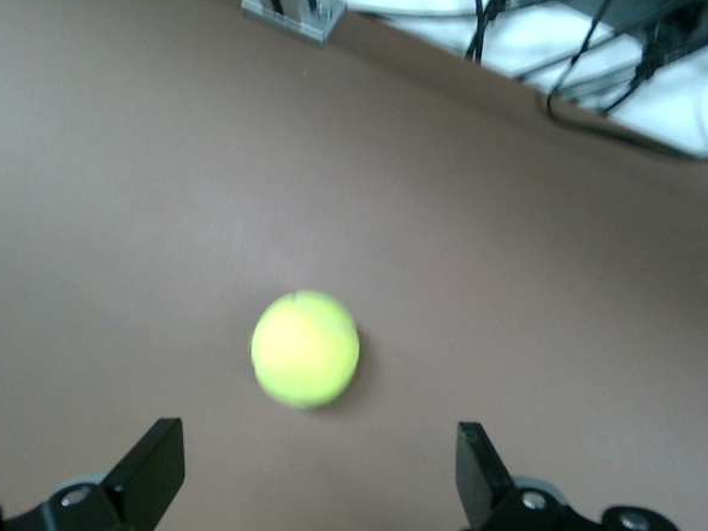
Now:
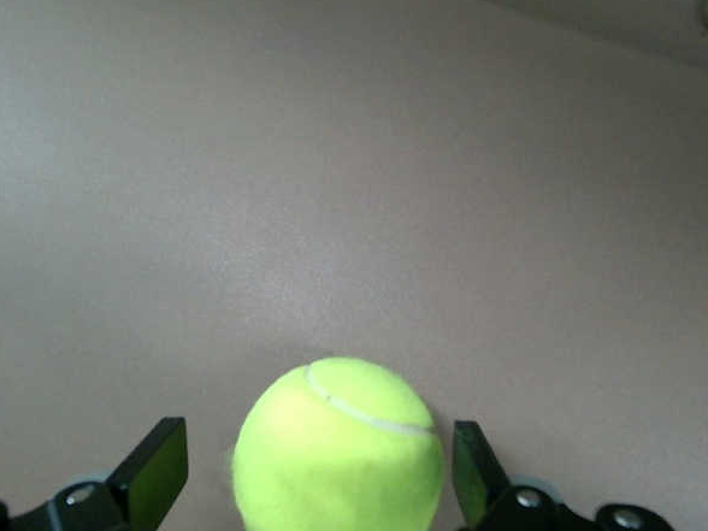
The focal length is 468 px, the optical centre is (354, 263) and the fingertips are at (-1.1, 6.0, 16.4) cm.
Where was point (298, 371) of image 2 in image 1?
[286, 298]
